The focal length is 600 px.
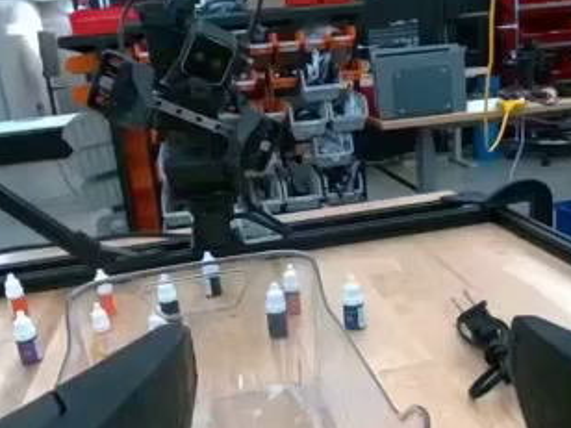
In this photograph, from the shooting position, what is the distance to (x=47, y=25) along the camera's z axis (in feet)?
14.341

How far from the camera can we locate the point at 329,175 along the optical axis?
2.350 meters

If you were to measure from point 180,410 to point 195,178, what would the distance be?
0.606 metres

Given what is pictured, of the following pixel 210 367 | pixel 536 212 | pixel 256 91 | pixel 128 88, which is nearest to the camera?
pixel 210 367

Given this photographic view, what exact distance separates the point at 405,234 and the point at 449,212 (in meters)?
0.070

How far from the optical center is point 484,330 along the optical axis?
455 mm

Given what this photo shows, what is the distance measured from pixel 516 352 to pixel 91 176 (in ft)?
8.931

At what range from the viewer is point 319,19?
7.253 ft

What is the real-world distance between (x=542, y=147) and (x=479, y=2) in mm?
1089

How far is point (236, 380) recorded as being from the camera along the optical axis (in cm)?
46.3

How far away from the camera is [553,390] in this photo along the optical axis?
8.9 cm

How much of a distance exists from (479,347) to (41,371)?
1.199 feet

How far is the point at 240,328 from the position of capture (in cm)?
54.6

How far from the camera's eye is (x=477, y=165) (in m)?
3.672

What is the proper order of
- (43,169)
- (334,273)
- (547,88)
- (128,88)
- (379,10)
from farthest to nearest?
(379,10) → (43,169) → (547,88) → (334,273) → (128,88)

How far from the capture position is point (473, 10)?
4.072 metres

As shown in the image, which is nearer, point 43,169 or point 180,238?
point 180,238

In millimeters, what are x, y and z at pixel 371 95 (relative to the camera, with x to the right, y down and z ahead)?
(334, -457, 2333)

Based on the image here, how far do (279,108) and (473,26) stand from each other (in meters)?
2.044

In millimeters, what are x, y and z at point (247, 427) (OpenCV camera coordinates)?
(-26, 145, 402)

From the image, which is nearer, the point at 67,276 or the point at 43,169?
the point at 67,276

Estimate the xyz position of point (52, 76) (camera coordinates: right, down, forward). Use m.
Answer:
(-1.697, -0.997, 4.437)

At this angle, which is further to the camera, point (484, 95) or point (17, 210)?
point (484, 95)
